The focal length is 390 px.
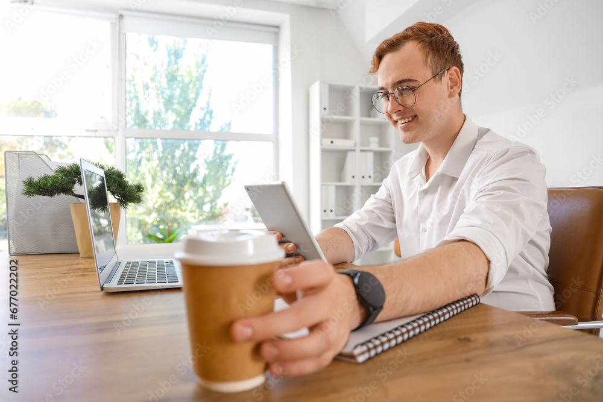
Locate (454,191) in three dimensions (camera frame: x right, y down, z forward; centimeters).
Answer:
(50, -3, 126)

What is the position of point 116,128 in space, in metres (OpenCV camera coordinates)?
(-1.95, -0.76, 4.08)

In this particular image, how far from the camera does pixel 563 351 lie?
0.47m

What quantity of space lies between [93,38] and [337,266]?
422 cm

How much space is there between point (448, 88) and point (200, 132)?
3.28 metres

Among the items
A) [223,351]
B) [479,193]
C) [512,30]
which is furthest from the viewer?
[512,30]

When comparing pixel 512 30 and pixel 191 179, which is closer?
pixel 512 30

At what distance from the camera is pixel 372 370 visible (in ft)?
1.35

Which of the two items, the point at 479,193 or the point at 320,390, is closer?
the point at 320,390

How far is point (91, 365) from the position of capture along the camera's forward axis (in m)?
0.43

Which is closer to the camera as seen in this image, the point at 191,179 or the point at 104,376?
the point at 104,376

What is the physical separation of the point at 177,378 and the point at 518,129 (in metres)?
3.00

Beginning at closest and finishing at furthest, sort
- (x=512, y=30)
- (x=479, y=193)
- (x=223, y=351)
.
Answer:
(x=223, y=351), (x=479, y=193), (x=512, y=30)

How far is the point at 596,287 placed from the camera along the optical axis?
3.37ft

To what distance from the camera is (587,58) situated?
87.9 inches

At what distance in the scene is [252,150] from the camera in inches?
179

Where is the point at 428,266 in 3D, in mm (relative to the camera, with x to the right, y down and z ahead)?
(207, 107, 630)

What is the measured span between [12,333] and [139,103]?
4.06 m

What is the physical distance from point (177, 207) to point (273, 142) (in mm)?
1335

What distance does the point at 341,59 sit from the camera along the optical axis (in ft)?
14.7

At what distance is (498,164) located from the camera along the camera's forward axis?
1082 millimetres

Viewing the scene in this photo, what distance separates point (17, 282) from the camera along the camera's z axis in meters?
0.90

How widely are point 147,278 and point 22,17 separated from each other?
14.1 feet
